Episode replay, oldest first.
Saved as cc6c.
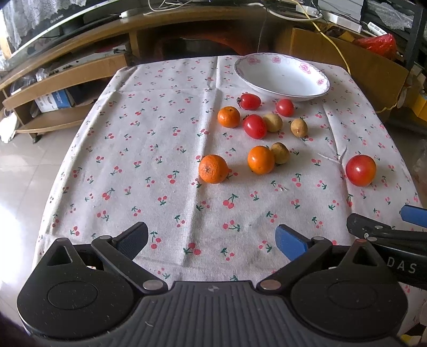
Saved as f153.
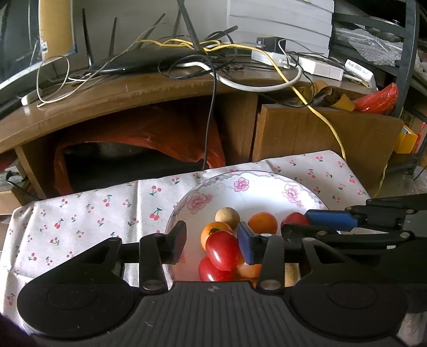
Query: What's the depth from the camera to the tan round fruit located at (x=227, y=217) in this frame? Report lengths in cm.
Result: 19.9 cm.
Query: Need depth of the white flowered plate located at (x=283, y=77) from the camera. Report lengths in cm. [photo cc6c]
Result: 34.4 cm.
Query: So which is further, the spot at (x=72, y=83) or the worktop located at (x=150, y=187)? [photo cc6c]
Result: The spot at (x=72, y=83).
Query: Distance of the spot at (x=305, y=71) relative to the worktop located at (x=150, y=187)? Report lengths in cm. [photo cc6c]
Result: 37.3 cm.
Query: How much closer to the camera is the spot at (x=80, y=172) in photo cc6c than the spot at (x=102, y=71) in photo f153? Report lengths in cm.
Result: 4.9 cm.
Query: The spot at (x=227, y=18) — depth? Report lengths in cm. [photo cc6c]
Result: 36.4 cm.
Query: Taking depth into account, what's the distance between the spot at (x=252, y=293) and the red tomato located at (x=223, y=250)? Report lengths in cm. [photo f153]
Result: 9.6 cm.
